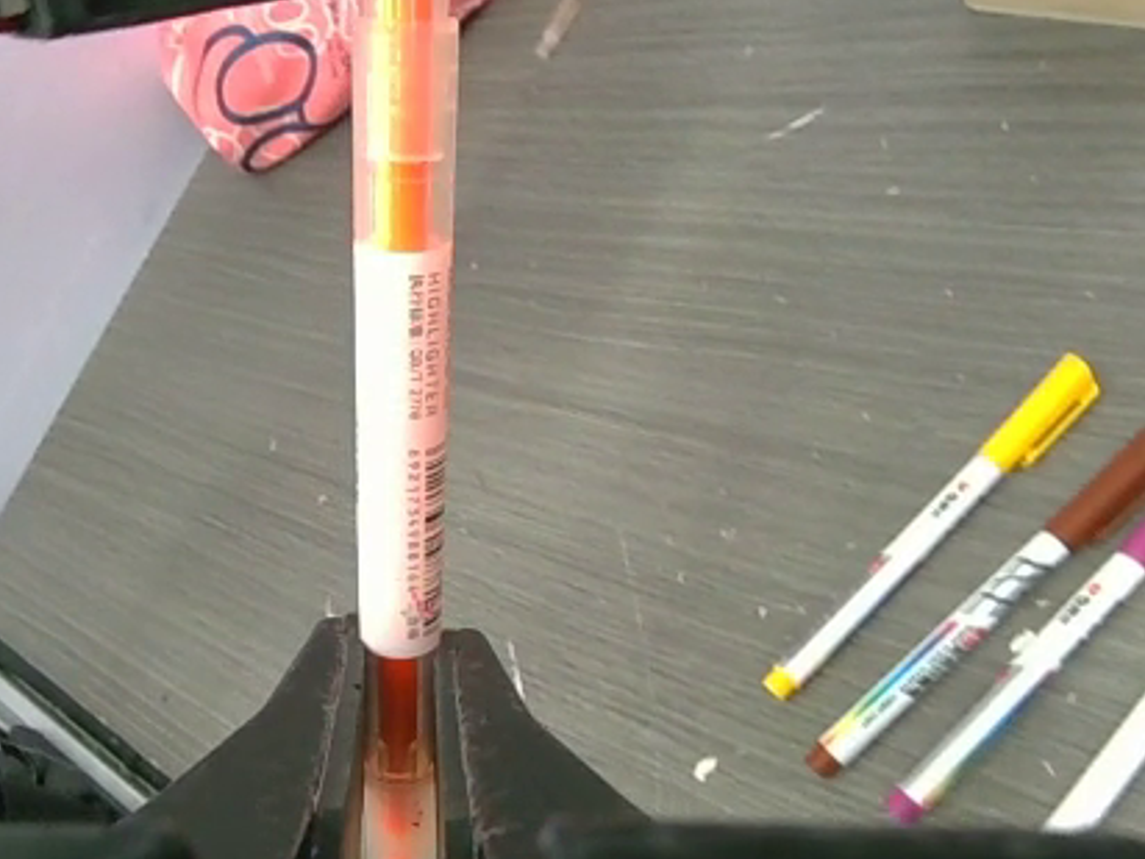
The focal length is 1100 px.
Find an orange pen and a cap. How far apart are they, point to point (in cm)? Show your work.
Orange pen: pixel (407, 40), depth ≈ 10.0 cm
Cap: pixel (1065, 393), depth ≈ 33.5 cm
Offset in the image plane ≈ 20.1 cm
Depth offset = 33.5 - 10.0 = 23.5 cm
Distance = √(offset in the image plane² + depth offset²) = √(20.1² + 23.5²) = 30.9 cm
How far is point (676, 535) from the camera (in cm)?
40.6
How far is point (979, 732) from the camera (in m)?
0.312
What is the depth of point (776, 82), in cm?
46.7
